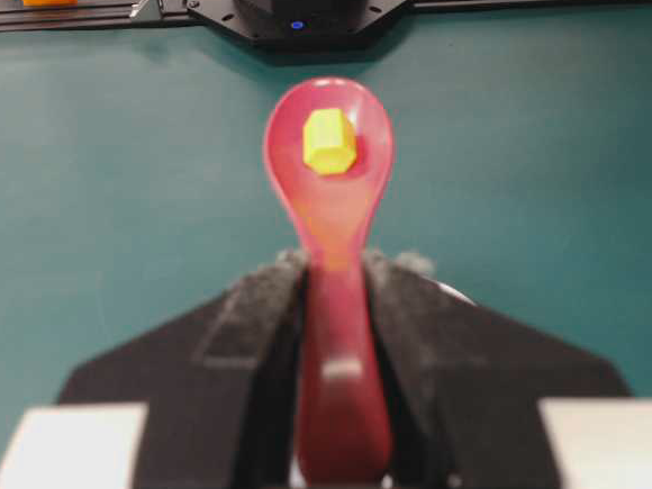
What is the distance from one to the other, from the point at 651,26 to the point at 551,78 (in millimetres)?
130

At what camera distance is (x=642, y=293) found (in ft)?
1.45

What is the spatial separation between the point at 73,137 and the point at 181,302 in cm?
18.5

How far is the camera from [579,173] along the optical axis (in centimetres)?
51.5

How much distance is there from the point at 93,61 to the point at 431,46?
0.28 m

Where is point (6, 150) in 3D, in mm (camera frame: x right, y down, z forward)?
(-234, -69, 534)

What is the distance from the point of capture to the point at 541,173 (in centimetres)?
51.5

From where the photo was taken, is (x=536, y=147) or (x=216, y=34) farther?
(x=216, y=34)

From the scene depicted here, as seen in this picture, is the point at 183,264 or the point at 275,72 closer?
the point at 183,264

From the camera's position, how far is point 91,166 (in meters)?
0.52

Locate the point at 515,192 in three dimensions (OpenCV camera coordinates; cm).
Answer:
(13.1, -3.6, 50.4)

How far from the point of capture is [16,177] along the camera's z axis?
0.51m

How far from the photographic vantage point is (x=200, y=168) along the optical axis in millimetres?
524

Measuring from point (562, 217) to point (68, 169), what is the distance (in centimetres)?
34.5

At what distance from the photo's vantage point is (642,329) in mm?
425

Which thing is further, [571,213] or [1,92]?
[1,92]

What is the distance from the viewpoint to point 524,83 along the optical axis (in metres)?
0.59
